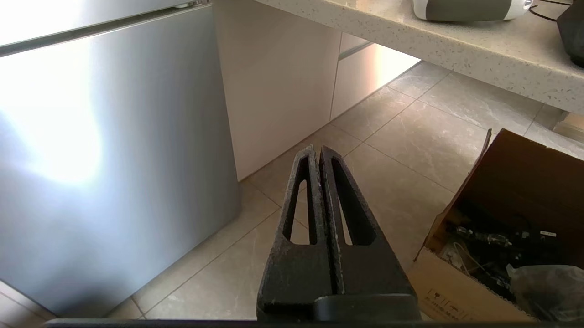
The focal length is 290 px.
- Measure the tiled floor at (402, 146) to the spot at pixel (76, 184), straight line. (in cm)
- 132 cm.
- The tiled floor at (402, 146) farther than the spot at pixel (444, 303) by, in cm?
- 68 cm.
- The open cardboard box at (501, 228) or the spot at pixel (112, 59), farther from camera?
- The open cardboard box at (501, 228).
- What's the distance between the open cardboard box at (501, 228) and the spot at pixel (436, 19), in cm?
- 95 cm.
